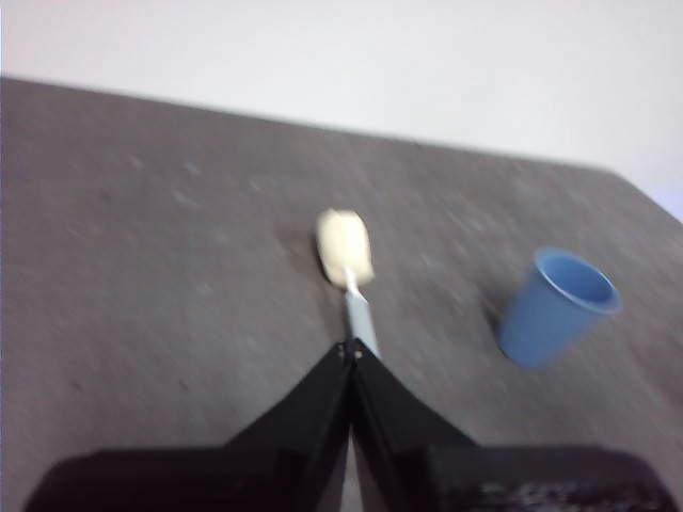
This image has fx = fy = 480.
Input: Along the gripper's pointing direction, how far is the fingertip plane from the cup near (558, 307)?
Output: 0.292 meters.
Input: Which way should the end effector shift to line up with the cup near (558, 307), left or right?
Output: Right.
Input: How distant is the brush near (350, 266) from the gripper fingertips?
Output: 0.365 meters.
